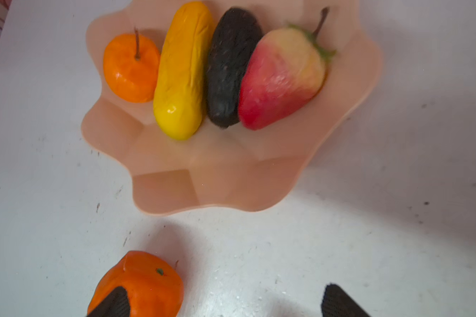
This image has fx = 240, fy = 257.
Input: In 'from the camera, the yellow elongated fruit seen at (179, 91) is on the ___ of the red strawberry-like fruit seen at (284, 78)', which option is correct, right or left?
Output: Left.
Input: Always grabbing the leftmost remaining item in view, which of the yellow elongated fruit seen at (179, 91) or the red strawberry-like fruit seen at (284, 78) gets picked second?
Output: The red strawberry-like fruit.
